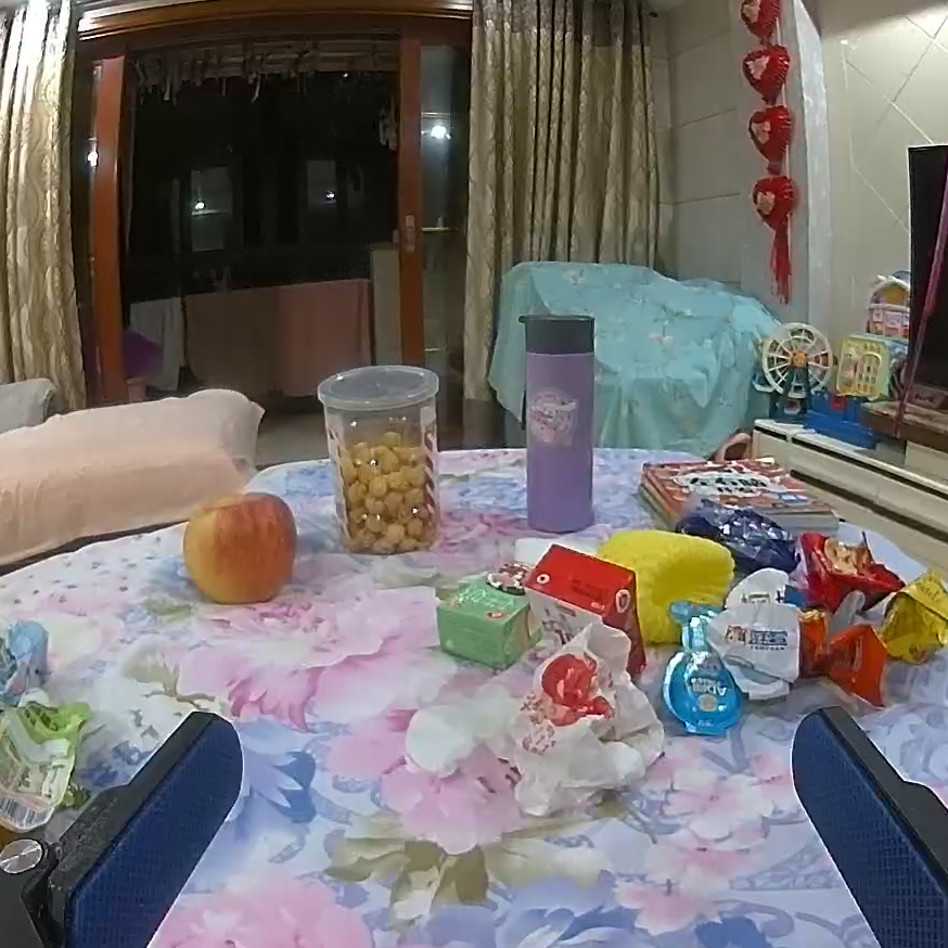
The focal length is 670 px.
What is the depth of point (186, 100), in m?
2.702
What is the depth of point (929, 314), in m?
1.443
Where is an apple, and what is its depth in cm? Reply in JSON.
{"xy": [240, 546], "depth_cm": 46.1}
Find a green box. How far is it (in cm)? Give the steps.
Location: (487, 624)
Edge pixels: (438, 603), (533, 643)
Span in the image = √((533 - 438)² + (643 - 603)²) = 103 px
Physical span ≈ 6.3 cm
Distance = focal length × physical span / span in the image = 670 × 6.3 / 103 = 41.0 cm
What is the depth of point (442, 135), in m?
2.658
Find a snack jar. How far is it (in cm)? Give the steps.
Location: (379, 413)
Edge pixels: (330, 460), (437, 459)
Span in the image = √((437 - 330)² + (460 - 459)²) = 107 px
Physical span ≈ 9.0 cm
Distance = focal length × physical span / span in the image = 670 × 9.0 / 107 = 56.4 cm
